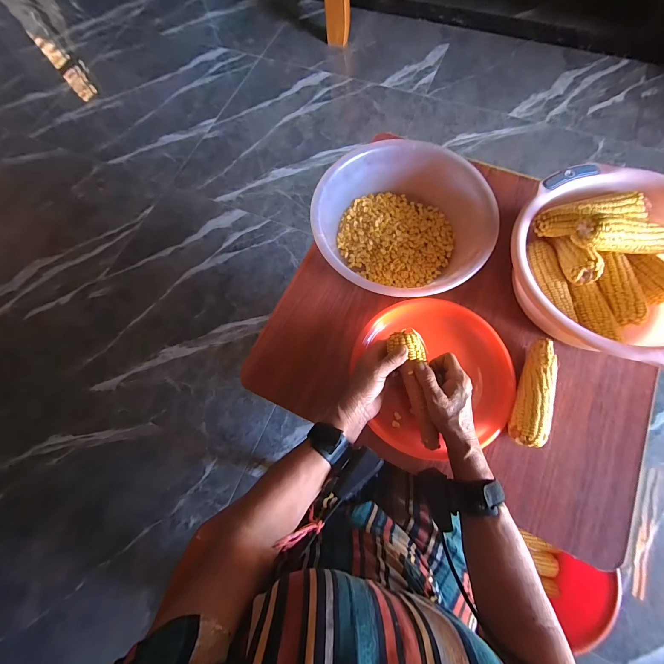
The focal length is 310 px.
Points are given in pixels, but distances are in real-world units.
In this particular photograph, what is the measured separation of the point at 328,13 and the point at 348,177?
1.30 metres

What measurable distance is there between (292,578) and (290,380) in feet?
0.88

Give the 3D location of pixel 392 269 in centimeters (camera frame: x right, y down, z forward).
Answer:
(10.4, -10.9, 53.3)

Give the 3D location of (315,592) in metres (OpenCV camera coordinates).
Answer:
(-0.014, 0.214, 0.254)

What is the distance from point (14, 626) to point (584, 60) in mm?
2822

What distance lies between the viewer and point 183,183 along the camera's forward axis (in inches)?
45.90

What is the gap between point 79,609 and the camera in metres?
0.77

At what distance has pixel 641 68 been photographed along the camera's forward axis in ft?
4.28

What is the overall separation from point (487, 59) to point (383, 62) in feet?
1.51

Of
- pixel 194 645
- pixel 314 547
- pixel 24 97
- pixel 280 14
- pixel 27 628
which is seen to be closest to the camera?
pixel 194 645

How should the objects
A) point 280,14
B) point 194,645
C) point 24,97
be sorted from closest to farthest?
1. point 194,645
2. point 24,97
3. point 280,14

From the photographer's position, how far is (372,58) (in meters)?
1.32

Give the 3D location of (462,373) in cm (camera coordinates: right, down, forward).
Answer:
(17.1, 5.5, 40.5)

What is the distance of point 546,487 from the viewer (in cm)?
43.3

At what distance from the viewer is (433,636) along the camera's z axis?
24.9 centimetres

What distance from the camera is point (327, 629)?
8.88 inches

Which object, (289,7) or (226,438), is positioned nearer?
(226,438)

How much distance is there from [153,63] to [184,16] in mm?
316

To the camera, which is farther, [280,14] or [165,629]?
[280,14]

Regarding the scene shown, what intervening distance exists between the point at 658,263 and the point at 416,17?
1713mm

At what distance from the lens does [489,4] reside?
1.42 metres

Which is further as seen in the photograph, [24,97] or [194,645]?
[24,97]

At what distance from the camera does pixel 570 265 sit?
0.45 m
